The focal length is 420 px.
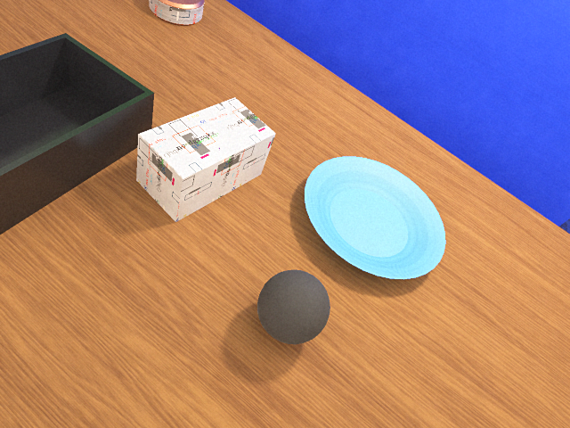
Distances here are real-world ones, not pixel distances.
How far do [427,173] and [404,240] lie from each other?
155mm

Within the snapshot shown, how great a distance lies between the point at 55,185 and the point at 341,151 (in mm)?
365

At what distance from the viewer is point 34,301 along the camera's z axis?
35.5 cm

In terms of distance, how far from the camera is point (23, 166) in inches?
14.04

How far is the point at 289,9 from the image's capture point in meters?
1.06

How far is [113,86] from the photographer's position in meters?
0.48

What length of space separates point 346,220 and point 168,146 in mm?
227

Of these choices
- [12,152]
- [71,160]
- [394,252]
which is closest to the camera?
[71,160]

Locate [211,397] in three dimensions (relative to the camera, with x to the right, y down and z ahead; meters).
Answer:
(-0.061, 0.152, 0.350)

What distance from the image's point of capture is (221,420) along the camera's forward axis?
342 mm

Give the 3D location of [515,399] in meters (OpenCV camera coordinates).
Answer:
(0.238, 0.192, 0.434)

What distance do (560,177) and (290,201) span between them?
2.315 feet

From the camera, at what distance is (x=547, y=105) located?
2.775 feet

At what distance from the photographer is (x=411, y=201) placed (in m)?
0.56

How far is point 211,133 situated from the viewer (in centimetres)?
44.1

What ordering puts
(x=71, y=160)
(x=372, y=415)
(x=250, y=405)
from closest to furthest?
(x=250, y=405) → (x=372, y=415) → (x=71, y=160)

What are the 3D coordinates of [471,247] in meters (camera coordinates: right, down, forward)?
(0.247, 0.044, 0.557)

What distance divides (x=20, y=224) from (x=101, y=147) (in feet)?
0.34

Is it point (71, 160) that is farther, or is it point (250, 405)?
point (71, 160)

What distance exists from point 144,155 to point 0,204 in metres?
0.13

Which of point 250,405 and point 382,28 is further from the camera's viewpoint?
point 382,28

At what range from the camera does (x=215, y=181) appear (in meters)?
0.45
